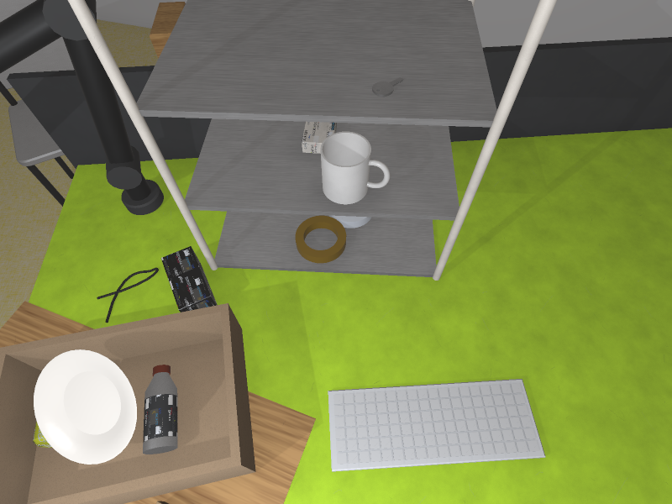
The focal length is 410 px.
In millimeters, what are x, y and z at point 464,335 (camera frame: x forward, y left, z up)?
(810, -254, -166)

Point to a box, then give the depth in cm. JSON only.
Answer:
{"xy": [316, 135], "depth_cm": 77.4}

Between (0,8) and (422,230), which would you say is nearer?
(422,230)

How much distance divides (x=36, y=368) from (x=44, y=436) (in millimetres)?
152

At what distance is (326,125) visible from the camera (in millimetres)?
789

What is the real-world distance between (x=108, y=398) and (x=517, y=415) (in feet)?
2.228

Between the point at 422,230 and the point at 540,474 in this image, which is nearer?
the point at 540,474

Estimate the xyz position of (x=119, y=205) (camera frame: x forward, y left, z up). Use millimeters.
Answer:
(998, 529, 114)

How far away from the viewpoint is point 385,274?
882 mm

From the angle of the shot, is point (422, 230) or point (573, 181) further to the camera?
point (573, 181)

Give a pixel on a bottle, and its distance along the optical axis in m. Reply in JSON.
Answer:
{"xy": [160, 413], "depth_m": 0.683}

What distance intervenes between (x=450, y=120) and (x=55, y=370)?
699 mm

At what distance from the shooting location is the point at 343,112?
541 millimetres

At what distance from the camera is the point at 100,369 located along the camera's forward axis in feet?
2.091

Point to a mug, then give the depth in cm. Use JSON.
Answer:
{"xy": [349, 177], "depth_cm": 66.1}

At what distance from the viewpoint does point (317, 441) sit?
710 millimetres

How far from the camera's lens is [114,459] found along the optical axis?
2.278ft

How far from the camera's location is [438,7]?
68.1 cm

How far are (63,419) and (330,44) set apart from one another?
726mm

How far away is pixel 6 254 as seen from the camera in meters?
1.908
